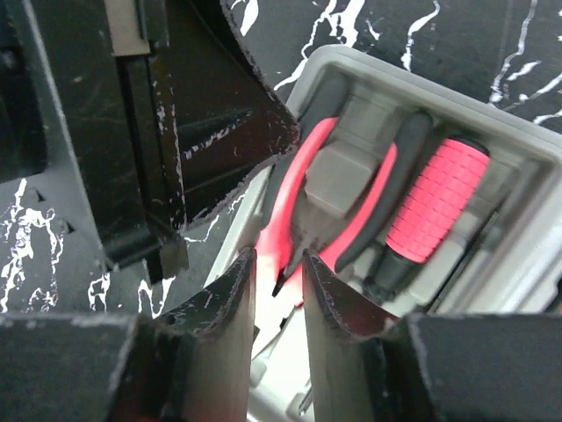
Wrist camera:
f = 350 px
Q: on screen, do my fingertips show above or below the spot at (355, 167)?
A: below
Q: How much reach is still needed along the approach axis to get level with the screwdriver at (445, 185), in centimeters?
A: ~1.9 centimeters
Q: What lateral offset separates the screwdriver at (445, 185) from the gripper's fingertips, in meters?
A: right: 0.069 meters
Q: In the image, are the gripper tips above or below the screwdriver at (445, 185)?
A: below
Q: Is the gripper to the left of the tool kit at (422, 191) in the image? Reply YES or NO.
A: YES
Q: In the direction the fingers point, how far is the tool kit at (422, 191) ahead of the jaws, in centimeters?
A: ~2.1 centimeters
